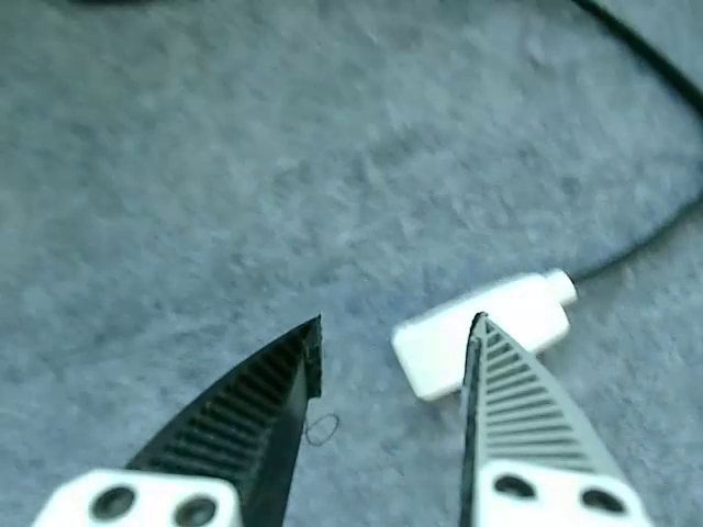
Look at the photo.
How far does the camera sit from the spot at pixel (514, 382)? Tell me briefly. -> Relative to the camera, the spot at pixel (514, 382) sits at a depth of 4.0 in.
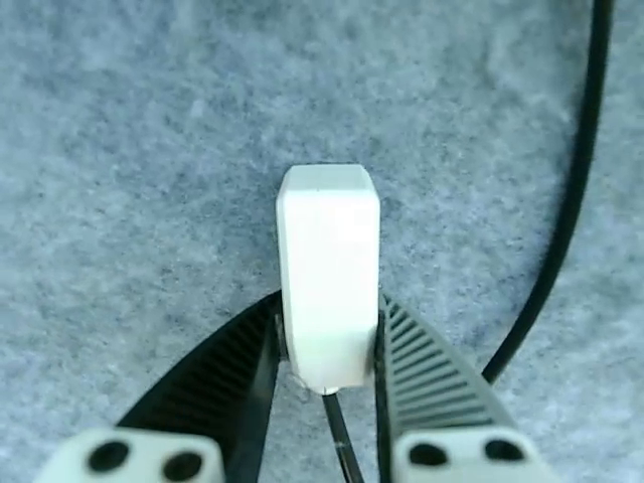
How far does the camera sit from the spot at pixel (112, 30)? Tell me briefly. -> Relative to the camera, the spot at pixel (112, 30) sits at a depth of 4.0 in.
